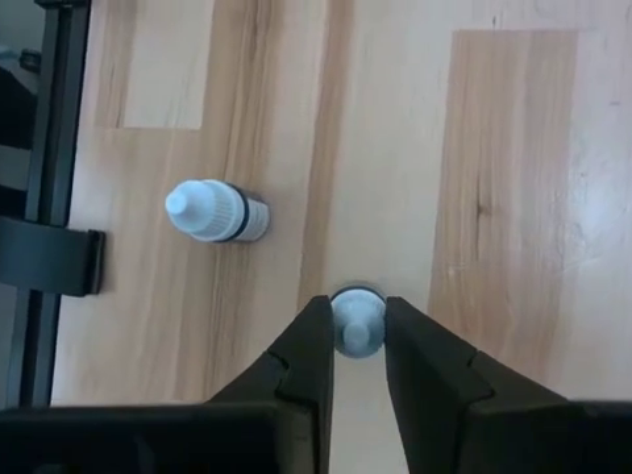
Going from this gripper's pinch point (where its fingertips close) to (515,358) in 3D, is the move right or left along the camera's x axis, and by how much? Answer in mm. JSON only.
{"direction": "right", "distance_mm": 53}

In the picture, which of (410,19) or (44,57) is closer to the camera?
(410,19)

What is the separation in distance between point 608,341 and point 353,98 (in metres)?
0.11

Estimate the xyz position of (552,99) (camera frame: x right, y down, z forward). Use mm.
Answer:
(75, -44, 135)

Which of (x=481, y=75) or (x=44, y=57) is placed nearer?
(x=481, y=75)

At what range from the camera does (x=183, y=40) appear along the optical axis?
163 mm

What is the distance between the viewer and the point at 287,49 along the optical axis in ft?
0.51

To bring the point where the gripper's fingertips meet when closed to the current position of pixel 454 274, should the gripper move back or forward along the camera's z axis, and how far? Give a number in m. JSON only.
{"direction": "forward", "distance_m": 0.030}

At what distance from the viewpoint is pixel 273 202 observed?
0.15 meters

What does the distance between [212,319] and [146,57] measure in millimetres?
105

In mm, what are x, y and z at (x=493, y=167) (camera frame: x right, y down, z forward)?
(57, -22, 138)

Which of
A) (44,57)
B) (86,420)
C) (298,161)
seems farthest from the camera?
(44,57)

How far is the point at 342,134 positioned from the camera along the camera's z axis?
149 mm

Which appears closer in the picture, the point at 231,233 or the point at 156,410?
the point at 156,410

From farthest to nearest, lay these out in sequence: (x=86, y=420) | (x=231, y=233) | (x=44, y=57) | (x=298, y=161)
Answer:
(x=44, y=57) → (x=298, y=161) → (x=231, y=233) → (x=86, y=420)

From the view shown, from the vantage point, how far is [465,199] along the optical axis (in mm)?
139

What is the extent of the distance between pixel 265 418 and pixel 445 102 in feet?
0.43

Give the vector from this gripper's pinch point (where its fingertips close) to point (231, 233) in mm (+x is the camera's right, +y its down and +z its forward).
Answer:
(-36, -20, 18)

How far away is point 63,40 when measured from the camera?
17.4 centimetres

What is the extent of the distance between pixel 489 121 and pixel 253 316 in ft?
0.34

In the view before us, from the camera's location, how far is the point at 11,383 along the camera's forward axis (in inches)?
6.88

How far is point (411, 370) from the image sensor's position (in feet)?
0.26

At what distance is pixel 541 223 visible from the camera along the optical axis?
13.4cm

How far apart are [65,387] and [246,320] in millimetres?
83

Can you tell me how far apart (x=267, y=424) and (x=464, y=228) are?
11.8 cm

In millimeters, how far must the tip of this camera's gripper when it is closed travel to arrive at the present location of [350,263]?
39

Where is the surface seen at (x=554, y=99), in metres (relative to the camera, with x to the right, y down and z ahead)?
(0.076, -0.044, 0.134)
